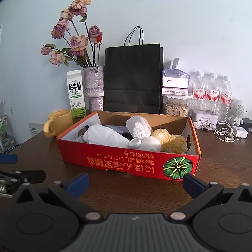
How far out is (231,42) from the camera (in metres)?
0.439

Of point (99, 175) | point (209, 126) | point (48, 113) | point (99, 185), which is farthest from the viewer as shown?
point (48, 113)

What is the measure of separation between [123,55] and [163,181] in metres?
0.520

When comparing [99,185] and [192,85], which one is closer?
[99,185]

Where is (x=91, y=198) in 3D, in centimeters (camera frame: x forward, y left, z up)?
(24.4, 6.8, -13.5)

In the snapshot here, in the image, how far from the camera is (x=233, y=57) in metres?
0.463

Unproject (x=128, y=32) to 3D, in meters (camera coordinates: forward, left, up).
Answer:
(0.601, -0.001, 0.463)

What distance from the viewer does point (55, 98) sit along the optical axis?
3.057ft

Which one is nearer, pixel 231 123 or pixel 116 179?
pixel 116 179

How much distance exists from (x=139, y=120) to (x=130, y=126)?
0.026m

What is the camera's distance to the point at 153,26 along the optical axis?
1.806 ft

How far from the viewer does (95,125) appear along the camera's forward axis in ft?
1.192

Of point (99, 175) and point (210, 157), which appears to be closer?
point (99, 175)

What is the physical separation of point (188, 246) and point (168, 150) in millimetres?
314

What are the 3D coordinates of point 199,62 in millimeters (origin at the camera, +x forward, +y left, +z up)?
(540, -322, 296)

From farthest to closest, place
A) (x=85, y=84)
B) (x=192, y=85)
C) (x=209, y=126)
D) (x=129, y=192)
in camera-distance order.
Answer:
1. (x=85, y=84)
2. (x=192, y=85)
3. (x=209, y=126)
4. (x=129, y=192)

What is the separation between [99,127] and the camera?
1.180ft

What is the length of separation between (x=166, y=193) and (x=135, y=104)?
0.435 meters

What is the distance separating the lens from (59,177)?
29.9 cm

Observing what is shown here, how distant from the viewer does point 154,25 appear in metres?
0.546

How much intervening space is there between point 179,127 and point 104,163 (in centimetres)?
28.0

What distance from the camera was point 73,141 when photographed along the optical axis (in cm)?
30.8

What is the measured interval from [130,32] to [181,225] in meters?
0.736
